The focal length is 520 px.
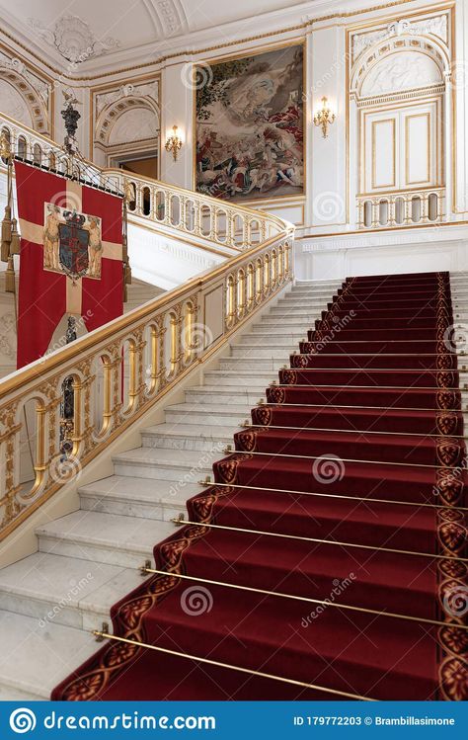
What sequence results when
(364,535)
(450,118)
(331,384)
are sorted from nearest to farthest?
(364,535) < (331,384) < (450,118)

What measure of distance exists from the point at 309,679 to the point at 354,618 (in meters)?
0.33

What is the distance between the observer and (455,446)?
2.98m

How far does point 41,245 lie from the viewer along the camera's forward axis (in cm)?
516

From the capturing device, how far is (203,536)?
105 inches

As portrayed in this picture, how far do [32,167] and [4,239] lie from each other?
2.66 feet

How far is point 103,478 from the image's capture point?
3.41m

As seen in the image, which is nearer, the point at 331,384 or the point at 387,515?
the point at 387,515

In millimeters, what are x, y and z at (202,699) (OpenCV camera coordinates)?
(-110, 1171, 1829)

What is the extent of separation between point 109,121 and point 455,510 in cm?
1155

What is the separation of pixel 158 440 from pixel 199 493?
2.75ft

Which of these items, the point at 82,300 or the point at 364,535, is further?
the point at 82,300

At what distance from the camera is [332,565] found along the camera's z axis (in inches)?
91.7

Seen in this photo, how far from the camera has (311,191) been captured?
9.35 meters

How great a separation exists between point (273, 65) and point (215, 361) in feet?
24.8

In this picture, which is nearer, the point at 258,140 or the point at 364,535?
the point at 364,535

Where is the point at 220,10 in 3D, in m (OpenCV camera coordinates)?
(-0.25, -6.84, 9.80)

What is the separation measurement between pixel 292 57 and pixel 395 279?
17.8ft

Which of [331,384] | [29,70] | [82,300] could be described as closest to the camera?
[331,384]

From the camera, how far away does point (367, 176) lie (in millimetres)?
9094

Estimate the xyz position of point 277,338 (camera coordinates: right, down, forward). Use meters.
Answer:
(0.46, -0.33, 5.35)

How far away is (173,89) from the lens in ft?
34.7

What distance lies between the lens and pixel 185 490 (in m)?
3.10
